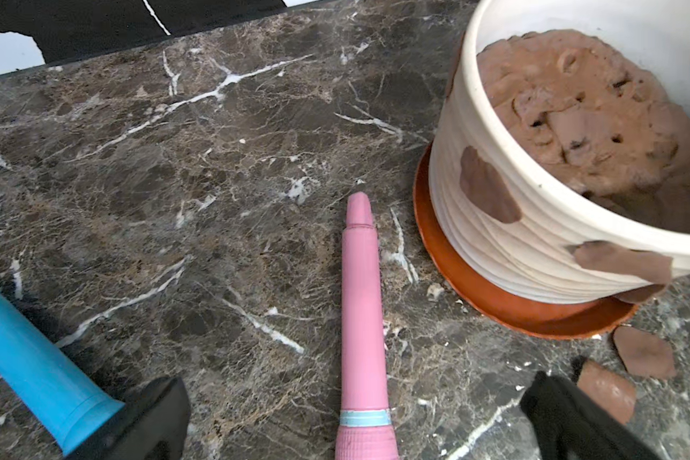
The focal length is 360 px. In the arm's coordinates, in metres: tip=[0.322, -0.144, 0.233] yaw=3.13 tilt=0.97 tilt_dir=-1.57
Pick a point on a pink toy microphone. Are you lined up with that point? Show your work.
Pink toy microphone: pixel (365, 453)
Where the gripper would land if lowered straight down: (361, 396)
Gap right in the picture: about 0.001 m
Gap up in the picture: about -0.031 m
Picture right, in the arm's axes = (cos(yaw), sin(yaw)) = (cos(3.13), sin(3.13)) = (-1.000, 0.012)
Picture up, in the arm's axes = (-sin(yaw), cos(yaw)) = (-0.012, -1.000)
Move = gap right * picture right + gap up * picture up = 0.001 * (-1.000, 0.012) + (-0.031) * (-0.012, -1.000) = (-0.001, 0.031) m
New position = tip + move = (0.322, -0.144) + (-0.001, 0.031) = (0.321, -0.113) m
Distance to move = sqrt((-0.001)^2 + 0.031^2) = 0.031 m
Lined up (within 0.02 m)? 0.031 >= 0.02, so no
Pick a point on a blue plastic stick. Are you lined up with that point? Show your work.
Blue plastic stick: pixel (54, 388)
Where the gripper would land if lowered straight down: (361, 396)
Gap right in the picture: about -0.222 m
Gap up in the picture: about 0.004 m
Picture right, in the arm's axes = (cos(yaw), sin(yaw)) = (cos(3.13), sin(3.13)) = (-1.000, 0.012)
Picture up, in the arm's axes = (-sin(yaw), cos(yaw)) = (-0.012, -1.000)
Move = gap right * picture right + gap up * picture up = -0.222 * (-1.000, 0.012) + 0.004 * (-0.012, -1.000) = (0.222, -0.007) m
New position = tip + move = (0.322, -0.144) + (0.222, -0.007) = (0.544, -0.151) m
Distance to move = sqrt(0.222^2 + (-0.007)^2) = 0.222 m
Lined up (within 0.02 m)? 0.222 >= 0.02, so no
